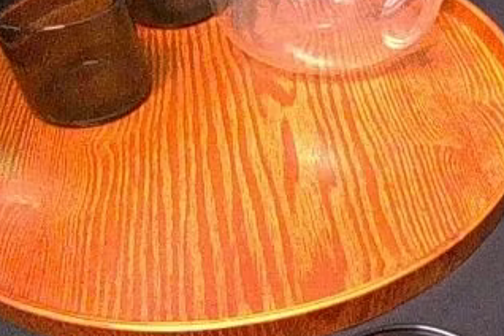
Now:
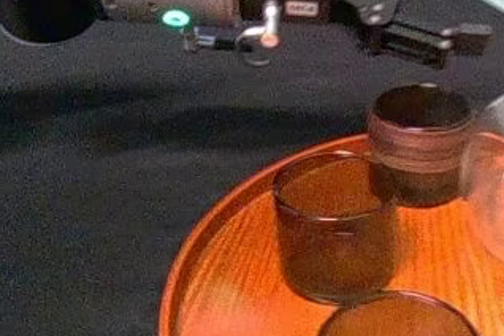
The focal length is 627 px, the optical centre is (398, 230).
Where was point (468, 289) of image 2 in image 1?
[228, 92]
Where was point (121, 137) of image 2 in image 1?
out of view
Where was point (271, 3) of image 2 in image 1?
out of view
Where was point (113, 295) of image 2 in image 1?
out of view
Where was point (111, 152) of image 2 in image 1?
out of view
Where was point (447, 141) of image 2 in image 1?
out of view
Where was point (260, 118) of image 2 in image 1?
out of view
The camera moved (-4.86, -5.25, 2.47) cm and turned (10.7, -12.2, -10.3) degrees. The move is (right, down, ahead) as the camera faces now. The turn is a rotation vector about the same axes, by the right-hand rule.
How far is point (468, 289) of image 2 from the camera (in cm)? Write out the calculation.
In image 1: (228, 92)
Lens distortion: small
Without the rotation = (228, 92) rotated by (-10.7, 12.2, 10.3) degrees = (383, 199)
Shift in y = 199 - 289 = -90 px
Pixels from centre = 199 - 230 = -31 px
Depth = (focal length * move down - pixels from centre * move ahead) / shift = (627 * (-5.25) - (-31) * 2.47) / (-90) = (-3291.75 - (-76.57)) / (-90) = -3215.18 / (-90) = 35.7 cm
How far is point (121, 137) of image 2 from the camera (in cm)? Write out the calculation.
In image 1: out of view, so can't triangulate
Depth: about 48.9 cm
